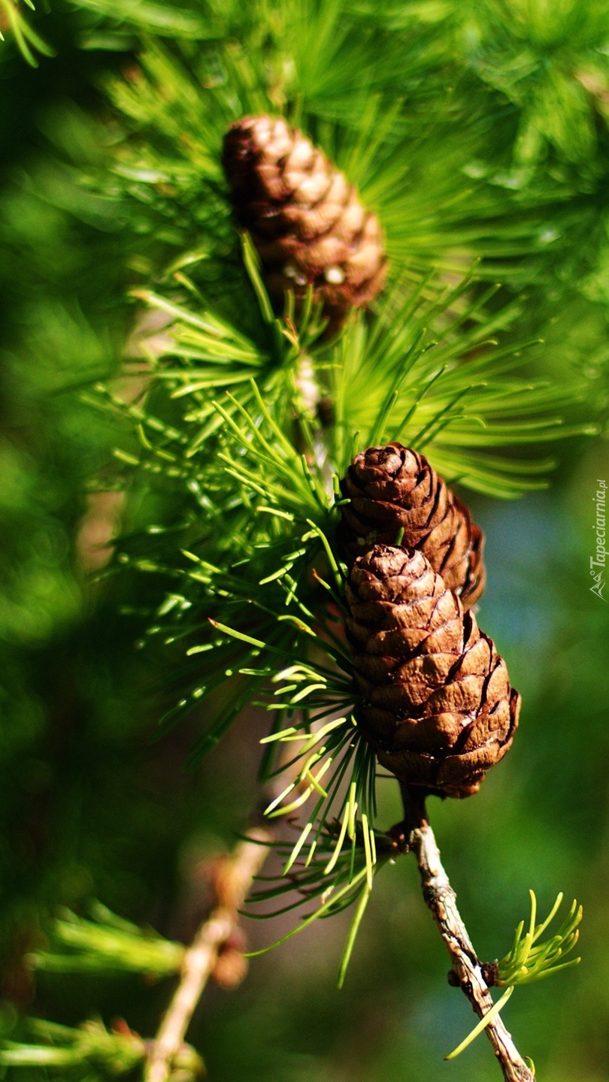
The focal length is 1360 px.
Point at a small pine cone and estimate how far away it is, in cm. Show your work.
Location: (425, 675)
Edge pixels: (377, 545), (471, 792)
Span in the image = √((471 - 377)² + (792 - 545)²) = 264 px
Physical span ≈ 3.2 cm
Depth = focal length · physical span / span in the image = 1360 · 3.2 / 264 = 16.5 cm
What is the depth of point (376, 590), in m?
0.165
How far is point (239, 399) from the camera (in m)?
0.197
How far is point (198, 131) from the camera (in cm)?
21.8
